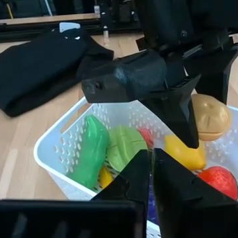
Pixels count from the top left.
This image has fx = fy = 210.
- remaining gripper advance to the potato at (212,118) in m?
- About 0.073 m
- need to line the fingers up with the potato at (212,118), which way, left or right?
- Right
